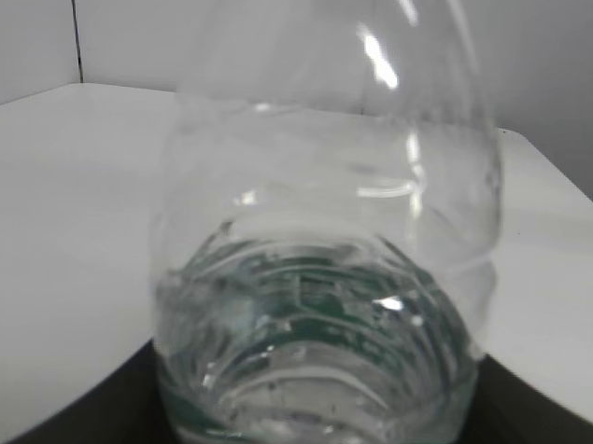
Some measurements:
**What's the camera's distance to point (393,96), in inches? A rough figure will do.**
Around 20 inches.

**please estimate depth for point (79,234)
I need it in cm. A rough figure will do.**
Around 27 centimeters.

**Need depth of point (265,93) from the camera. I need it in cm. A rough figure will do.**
Around 50 centimeters.

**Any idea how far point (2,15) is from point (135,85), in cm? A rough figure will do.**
Around 17 centimeters.

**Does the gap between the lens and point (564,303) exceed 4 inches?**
Yes.

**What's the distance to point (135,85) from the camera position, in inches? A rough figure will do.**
Around 24 inches.

